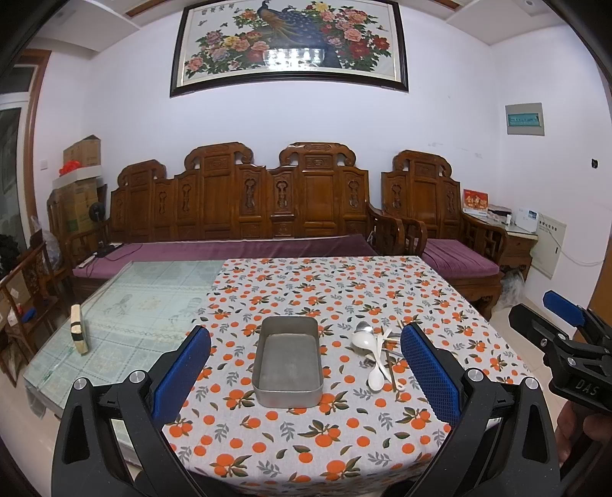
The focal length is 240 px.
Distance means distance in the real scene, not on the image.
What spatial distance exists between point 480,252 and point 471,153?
0.88 m

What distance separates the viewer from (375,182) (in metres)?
1.59

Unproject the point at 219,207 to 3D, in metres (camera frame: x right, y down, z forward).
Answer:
(-0.594, -0.365, 1.531)

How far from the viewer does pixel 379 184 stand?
62.71 inches

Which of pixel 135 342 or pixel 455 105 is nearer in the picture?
pixel 135 342

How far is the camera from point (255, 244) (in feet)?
4.77

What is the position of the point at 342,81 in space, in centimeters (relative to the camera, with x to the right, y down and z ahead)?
(26.7, -127.4, 130.3)

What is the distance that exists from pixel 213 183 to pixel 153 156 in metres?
0.62

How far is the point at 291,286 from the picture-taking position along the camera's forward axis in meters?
0.76

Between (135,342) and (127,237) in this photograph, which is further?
(127,237)

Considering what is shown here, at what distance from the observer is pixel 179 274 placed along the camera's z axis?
826 millimetres

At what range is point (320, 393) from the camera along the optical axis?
34.7cm

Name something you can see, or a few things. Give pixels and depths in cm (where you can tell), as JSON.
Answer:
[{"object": "small block", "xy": [78, 329]}, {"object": "carved wooden sofa", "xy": [245, 214], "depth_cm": 154.3}, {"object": "orange-print tablecloth", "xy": [306, 432], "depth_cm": 30.7}, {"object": "empty grey metal tray", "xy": [288, 361], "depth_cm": 45.6}]

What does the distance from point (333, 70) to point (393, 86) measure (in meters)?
0.46

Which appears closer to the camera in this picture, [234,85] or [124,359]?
[124,359]

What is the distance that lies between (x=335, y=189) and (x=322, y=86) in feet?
2.55

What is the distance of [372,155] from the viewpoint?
1521mm

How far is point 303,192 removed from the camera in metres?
1.54
